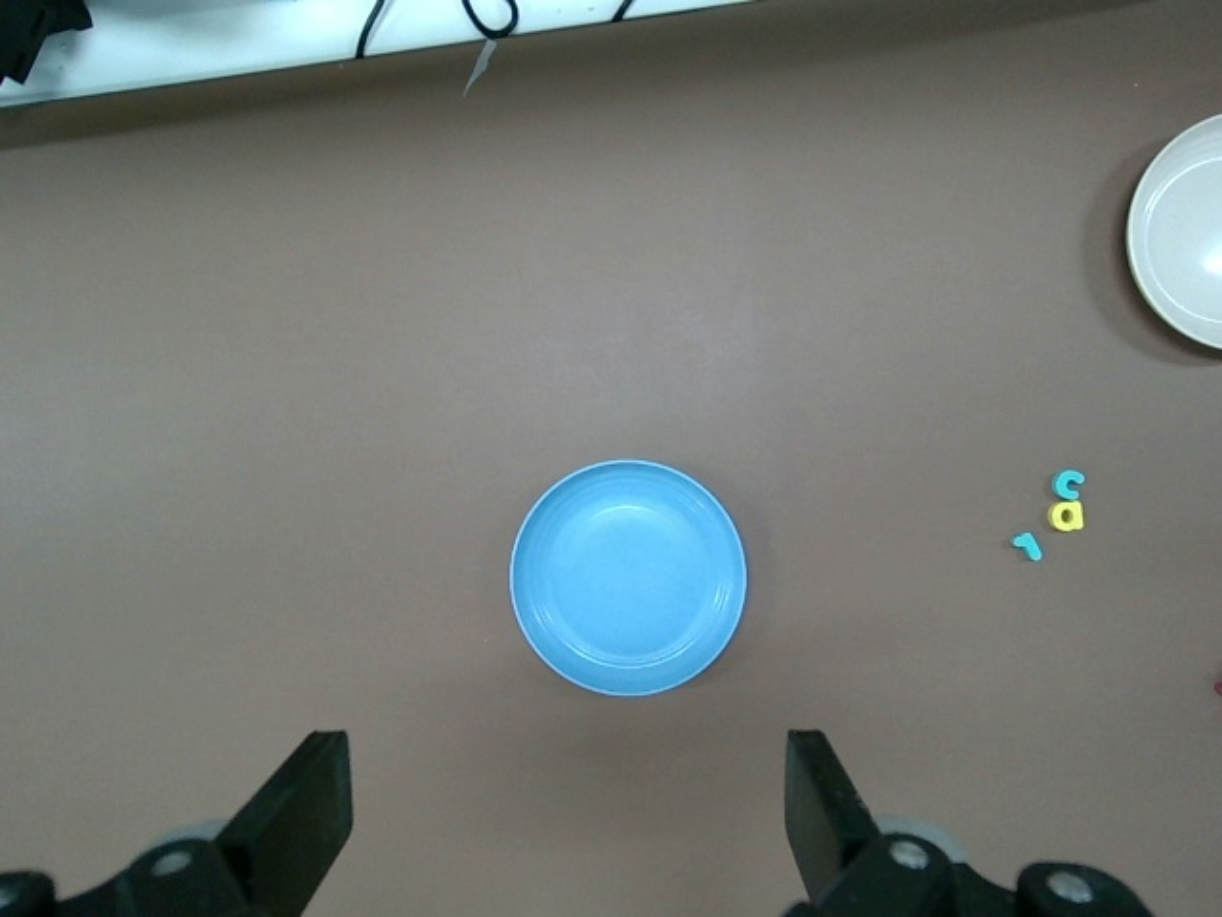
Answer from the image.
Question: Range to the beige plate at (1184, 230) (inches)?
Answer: 24 in

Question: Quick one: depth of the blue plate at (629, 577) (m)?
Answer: 0.63 m

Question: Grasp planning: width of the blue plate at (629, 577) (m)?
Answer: 0.20 m

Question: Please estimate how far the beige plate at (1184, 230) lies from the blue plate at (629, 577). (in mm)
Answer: 548 mm

